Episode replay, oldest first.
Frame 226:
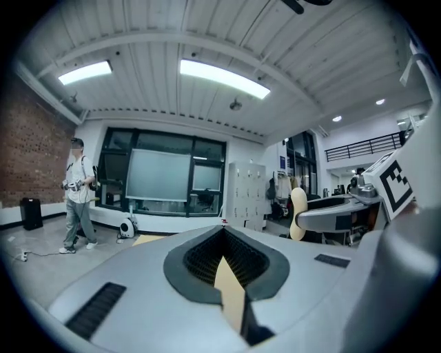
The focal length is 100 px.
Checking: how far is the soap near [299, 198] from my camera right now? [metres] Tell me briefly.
The soap near [299, 198] sits 0.14 m from the camera.

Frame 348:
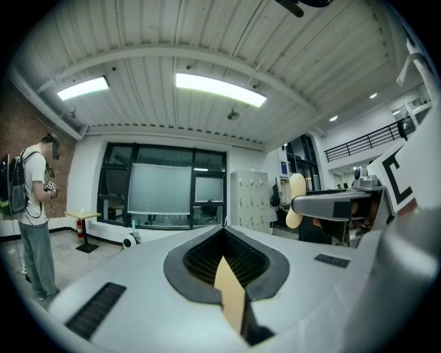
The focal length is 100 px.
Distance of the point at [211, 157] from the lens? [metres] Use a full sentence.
From the look of it, the point at [211, 157] is 2.95 m from the camera.

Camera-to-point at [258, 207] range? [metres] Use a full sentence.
The point at [258, 207] has a depth from the camera of 2.21 m.

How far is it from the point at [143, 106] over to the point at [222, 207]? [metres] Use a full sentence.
The estimated distance from the point at [222, 207] to the point at [143, 106] is 2.94 m.

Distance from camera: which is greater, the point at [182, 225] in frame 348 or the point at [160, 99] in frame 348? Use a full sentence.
Of the point at [182, 225] in frame 348 and the point at [160, 99] in frame 348, the one with the larger depth is the point at [182, 225] in frame 348.

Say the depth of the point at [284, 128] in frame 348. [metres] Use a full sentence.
The camera's distance to the point at [284, 128] in frame 348 comes out to 2.21 m.

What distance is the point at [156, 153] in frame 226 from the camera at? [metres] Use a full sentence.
The point at [156, 153] in frame 226 is at a depth of 2.36 m.

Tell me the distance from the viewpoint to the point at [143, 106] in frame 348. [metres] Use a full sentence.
The scene depth at the point at [143, 106] in frame 348 is 1.46 m.

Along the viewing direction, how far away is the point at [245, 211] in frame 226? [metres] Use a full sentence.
The camera's distance to the point at [245, 211] in frame 226 comes out to 2.20 m.

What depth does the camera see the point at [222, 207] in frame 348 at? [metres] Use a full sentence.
The depth of the point at [222, 207] in frame 348 is 2.76 m.

